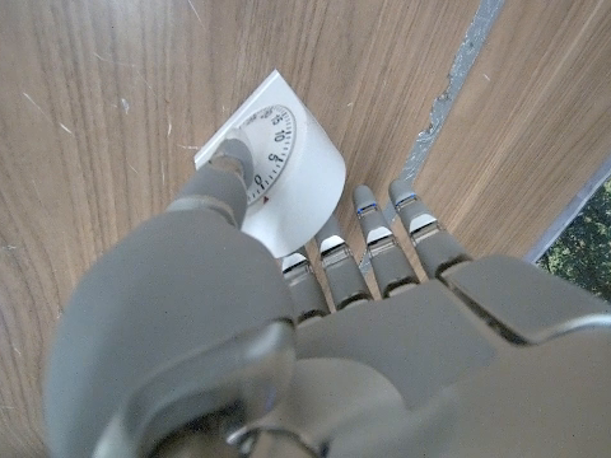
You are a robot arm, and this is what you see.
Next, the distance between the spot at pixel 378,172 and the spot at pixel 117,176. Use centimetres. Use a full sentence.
The segment joining the spot at pixel 378,172 and the spot at pixel 117,176 has a length of 19cm.
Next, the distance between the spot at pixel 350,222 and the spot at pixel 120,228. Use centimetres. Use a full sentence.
The segment joining the spot at pixel 350,222 and the spot at pixel 120,228 has a length of 18cm.
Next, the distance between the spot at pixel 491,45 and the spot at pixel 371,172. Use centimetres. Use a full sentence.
The segment joining the spot at pixel 491,45 and the spot at pixel 371,172 has a length of 12cm.
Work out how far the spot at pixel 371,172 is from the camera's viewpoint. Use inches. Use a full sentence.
The spot at pixel 371,172 appears at a camera distance of 10in.
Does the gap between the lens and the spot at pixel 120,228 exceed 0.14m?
yes
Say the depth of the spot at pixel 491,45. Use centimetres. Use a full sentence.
The depth of the spot at pixel 491,45 is 20cm.
